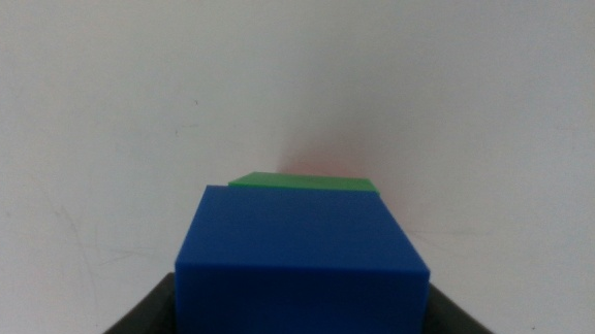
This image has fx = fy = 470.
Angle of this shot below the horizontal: 88 deg
